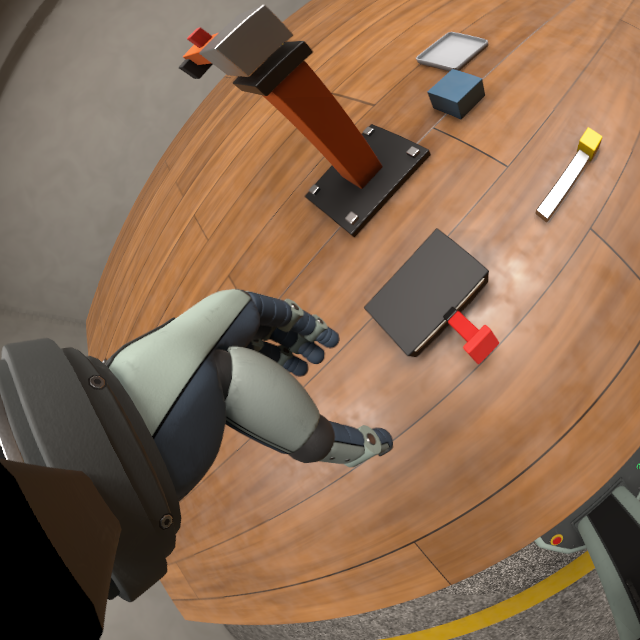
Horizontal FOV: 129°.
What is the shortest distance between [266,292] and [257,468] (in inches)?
12.14

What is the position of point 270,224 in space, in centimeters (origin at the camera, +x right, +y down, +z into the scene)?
(-9.2, -17.8, 50.5)

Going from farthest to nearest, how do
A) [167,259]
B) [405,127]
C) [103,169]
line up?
1. [103,169]
2. [167,259]
3. [405,127]

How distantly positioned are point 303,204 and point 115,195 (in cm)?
321.0

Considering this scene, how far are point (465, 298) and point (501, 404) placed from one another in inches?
5.16

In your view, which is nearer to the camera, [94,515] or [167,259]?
[94,515]

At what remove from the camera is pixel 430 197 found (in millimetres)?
349

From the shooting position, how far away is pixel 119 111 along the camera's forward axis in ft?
5.806

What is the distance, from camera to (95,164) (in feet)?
6.546

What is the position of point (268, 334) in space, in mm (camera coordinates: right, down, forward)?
(-30, 8, 162)

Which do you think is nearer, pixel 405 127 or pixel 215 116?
pixel 405 127

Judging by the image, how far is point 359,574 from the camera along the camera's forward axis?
0.309 metres

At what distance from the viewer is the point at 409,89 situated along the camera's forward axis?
0.386 meters

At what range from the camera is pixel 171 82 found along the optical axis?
1.871 m

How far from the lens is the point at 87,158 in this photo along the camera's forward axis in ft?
6.190

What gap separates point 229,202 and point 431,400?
575 millimetres

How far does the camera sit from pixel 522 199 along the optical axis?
0.279 m

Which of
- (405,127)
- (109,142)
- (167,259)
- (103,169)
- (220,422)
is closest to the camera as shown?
(220,422)

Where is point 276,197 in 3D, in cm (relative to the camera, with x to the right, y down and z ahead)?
(-8.4, -23.7, 51.0)

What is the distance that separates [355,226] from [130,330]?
0.823 metres

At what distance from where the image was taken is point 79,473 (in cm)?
2.4

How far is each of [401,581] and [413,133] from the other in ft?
2.261

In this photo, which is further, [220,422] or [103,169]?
[103,169]
